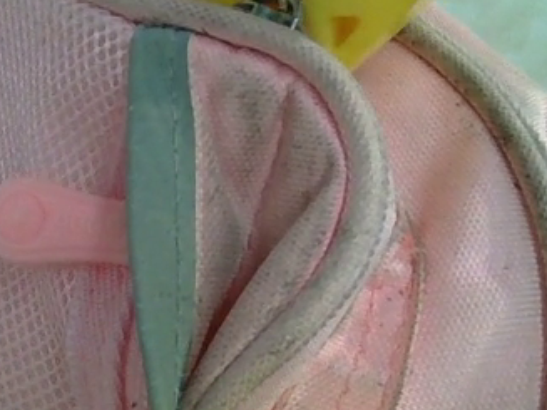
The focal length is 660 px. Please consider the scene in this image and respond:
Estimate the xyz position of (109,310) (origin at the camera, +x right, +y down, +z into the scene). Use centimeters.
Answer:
(-2.5, 1.6, 9.7)

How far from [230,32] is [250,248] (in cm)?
3.1

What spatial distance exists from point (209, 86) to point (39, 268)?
0.130 ft

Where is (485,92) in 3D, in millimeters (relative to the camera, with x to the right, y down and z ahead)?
(35, -19, 117)

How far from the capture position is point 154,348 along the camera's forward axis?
0.272 ft

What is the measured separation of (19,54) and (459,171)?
7.7cm

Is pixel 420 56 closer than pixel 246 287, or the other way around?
pixel 246 287

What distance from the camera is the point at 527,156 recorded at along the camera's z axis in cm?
11.5

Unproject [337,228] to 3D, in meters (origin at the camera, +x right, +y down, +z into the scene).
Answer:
(0.008, 0.003, 0.089)

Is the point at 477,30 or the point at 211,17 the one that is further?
the point at 477,30

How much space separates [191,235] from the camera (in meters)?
0.091

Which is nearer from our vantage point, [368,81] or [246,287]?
[246,287]

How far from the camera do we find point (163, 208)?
0.301 feet

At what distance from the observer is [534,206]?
11.4 cm

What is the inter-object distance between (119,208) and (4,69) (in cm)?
3.5

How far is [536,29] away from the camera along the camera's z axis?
0.722 feet

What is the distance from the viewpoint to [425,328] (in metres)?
0.106

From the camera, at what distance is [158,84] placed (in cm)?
9.5

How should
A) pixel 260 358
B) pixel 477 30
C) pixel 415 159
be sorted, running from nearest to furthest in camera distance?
pixel 260 358 < pixel 415 159 < pixel 477 30

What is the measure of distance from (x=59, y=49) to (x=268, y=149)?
0.040 m

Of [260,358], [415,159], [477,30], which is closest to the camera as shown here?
[260,358]

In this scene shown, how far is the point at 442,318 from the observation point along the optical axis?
0.347 feet

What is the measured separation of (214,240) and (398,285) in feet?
0.104
